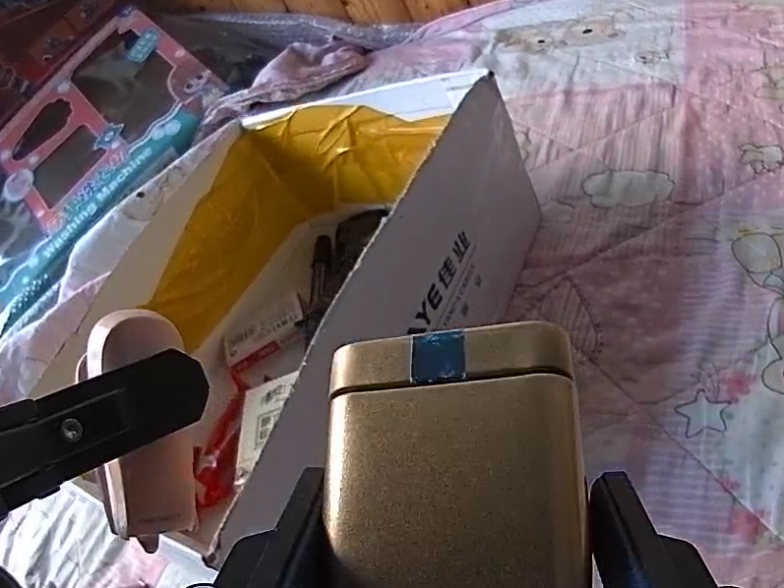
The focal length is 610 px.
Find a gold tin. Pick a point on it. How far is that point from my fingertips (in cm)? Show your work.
Where the fingertips would meet: at (466, 493), depth: about 12.9 cm
Gold tin: at (454, 449), depth: about 10.2 cm
Forward = object depth - fingertip depth = 10.2 - 12.9 = -2.7 cm
Right of the fingertips: about -0.2 cm
Down from the fingertips: about -1.6 cm
Total distance = sqrt(forward^2 + right^2 + down^2) = sqrt((-2.7)^2 + (-0.2)^2 + (-1.6)^2) = 3.1 cm
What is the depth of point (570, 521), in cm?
9.3
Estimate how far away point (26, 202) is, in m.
0.697
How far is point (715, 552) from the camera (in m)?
0.238
